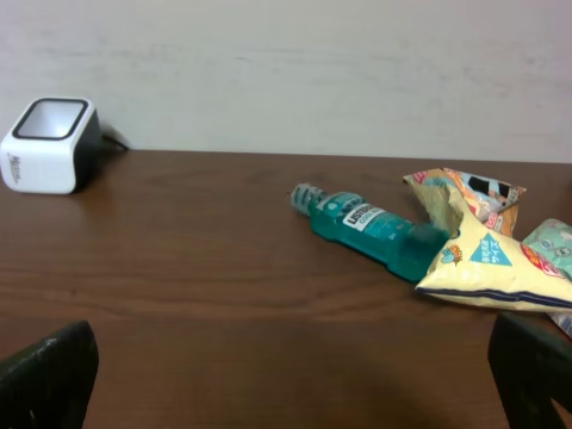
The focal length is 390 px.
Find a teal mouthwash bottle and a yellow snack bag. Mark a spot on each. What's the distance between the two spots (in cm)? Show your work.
Teal mouthwash bottle: at (400, 243), depth ≈ 37.5 cm
Yellow snack bag: at (487, 273), depth ≈ 31.1 cm
Difference in the image plane ≈ 5.5 cm
Depth difference = 37.5 - 31.1 = 6.4 cm
Distance = sqrt(difference in the image plane^2 + depth difference^2) = sqrt(5.5^2 + 6.4^2) = 8.4 cm
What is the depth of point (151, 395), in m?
0.260
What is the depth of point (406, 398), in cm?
26.9
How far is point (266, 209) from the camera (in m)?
0.473
